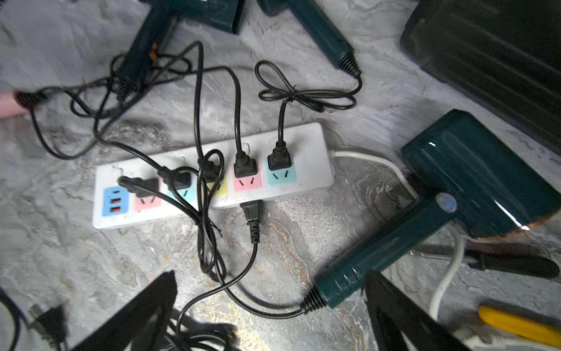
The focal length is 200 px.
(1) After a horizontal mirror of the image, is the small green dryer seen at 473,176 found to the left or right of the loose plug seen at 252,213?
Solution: Left
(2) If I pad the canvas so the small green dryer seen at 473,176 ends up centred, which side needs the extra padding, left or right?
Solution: Right
